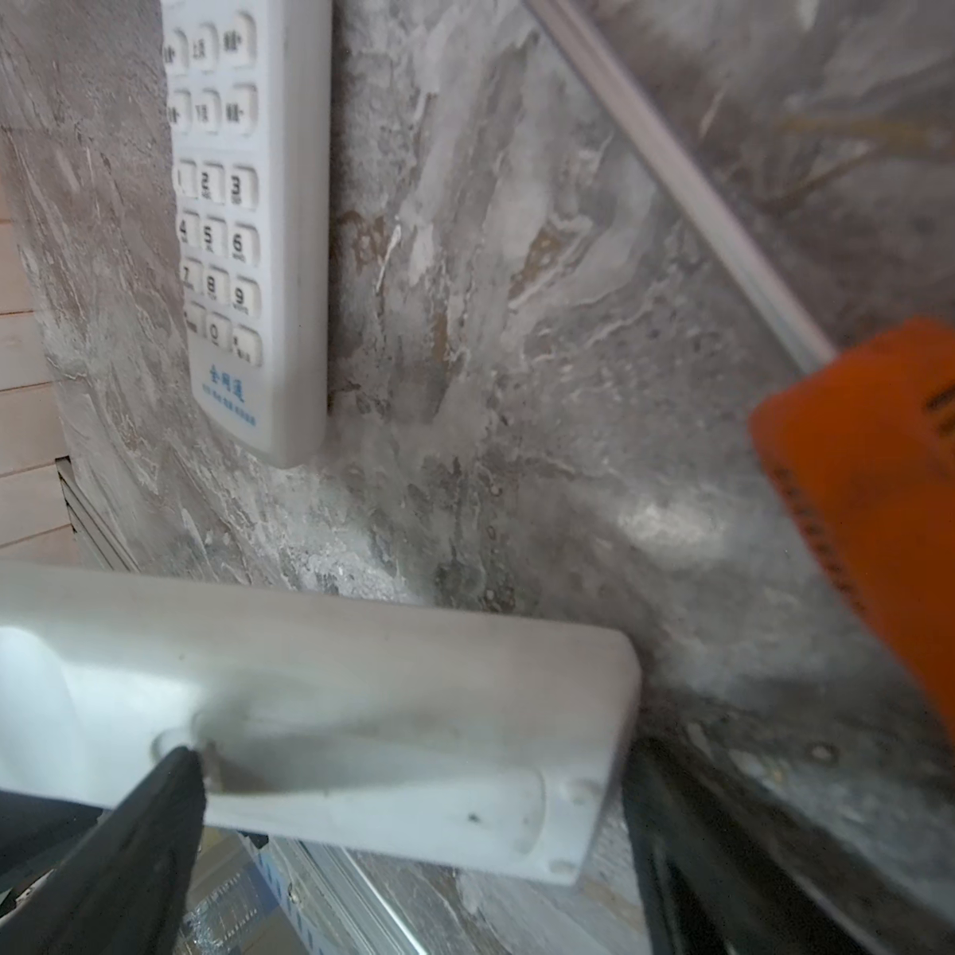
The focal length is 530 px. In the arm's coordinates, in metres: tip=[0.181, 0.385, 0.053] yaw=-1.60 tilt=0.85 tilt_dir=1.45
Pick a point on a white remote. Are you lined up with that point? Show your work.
White remote: pixel (243, 51)
Where the gripper would land if lowered straight down: (401, 773)
Offset right in the image ≈ -0.058 m
Offset up in the image ≈ 0.112 m
Image right, in the arm's axes = (cos(yaw), sin(yaw)) = (cos(-1.60), sin(-1.60)) = (-0.029, -1.000)
Image up, in the arm's axes = (-sin(yaw), cos(yaw)) = (1.000, -0.029)
Move = offset right × image right + offset up × image up = -0.058 × (-0.029, -1.000) + 0.112 × (1.000, -0.029) = (0.114, 0.055) m
New position = tip + move = (0.181, 0.385) + (0.114, 0.055) = (0.295, 0.440) m
Length of the move = √(0.114² + 0.055²) = 0.127 m
Lined up (within 0.02 m)? 0.127 ≥ 0.02, so no
